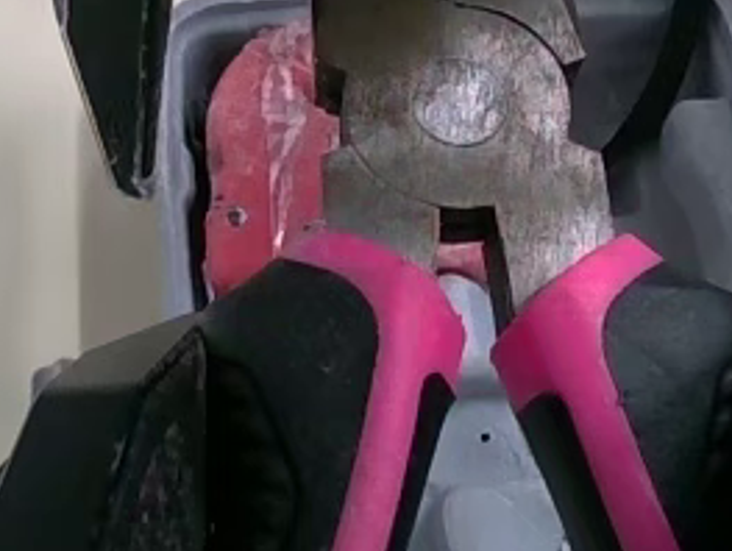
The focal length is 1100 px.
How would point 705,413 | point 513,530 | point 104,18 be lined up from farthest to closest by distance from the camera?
1. point 513,530
2. point 104,18
3. point 705,413

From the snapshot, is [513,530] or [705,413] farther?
[513,530]

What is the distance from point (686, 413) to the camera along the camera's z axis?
8.1cm

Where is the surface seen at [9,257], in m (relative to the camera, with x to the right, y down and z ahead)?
(-0.066, -0.004, 0.207)

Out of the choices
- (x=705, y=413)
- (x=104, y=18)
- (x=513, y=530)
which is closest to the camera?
(x=705, y=413)

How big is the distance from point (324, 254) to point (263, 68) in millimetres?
125

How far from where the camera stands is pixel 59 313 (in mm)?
200

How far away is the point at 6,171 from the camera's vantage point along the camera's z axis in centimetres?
21.6

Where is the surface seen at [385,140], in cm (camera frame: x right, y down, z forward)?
(0.2, -1.2, 10.0)

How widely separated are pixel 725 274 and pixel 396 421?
0.130 meters

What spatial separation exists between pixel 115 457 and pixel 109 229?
0.481 feet

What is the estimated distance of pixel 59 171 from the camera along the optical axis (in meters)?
0.215

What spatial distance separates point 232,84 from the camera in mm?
209

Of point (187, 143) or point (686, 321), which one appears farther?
point (187, 143)

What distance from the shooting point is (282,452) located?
8.1 centimetres

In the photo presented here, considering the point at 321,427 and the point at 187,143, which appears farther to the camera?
the point at 187,143

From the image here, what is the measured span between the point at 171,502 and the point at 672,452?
3.6 centimetres

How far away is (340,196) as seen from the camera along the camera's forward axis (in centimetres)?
9.8

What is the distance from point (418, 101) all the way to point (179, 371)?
0.036 m

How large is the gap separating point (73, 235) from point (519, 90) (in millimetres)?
126

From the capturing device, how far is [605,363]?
3.27 inches

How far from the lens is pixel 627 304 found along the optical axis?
8.6cm

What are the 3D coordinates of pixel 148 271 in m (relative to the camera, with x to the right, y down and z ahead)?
(-0.040, -0.001, 0.204)
